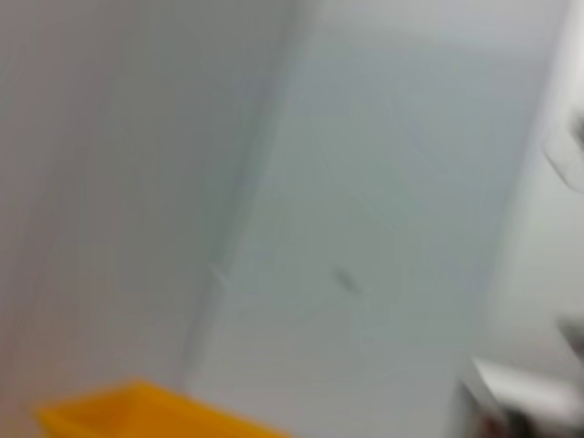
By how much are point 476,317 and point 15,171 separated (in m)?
0.63

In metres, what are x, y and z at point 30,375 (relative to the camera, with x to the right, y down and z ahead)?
(-0.234, 0.142, 0.515)

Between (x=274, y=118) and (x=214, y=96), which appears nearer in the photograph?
(x=214, y=96)

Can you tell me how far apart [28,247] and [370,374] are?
53.5cm

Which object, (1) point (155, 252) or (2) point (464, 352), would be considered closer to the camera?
(1) point (155, 252)

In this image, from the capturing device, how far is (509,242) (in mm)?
795

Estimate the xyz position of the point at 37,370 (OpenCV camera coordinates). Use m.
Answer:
(-0.231, 0.139, 0.523)

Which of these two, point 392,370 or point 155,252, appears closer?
point 155,252

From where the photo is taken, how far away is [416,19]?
2.825ft

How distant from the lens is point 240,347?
87.8 centimetres

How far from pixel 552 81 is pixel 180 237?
596 mm

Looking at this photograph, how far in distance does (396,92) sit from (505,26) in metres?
0.18

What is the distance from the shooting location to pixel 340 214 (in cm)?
85.6

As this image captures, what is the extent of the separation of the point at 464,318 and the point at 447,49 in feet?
1.32

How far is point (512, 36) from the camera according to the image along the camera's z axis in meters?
0.83

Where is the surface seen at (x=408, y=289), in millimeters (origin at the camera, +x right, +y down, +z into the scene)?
(180, 101, 820)

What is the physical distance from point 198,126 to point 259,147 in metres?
0.20

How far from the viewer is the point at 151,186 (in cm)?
59.5

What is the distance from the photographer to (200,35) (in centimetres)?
60.3

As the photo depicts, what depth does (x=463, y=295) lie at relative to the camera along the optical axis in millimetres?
802

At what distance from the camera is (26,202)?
1.475 feet
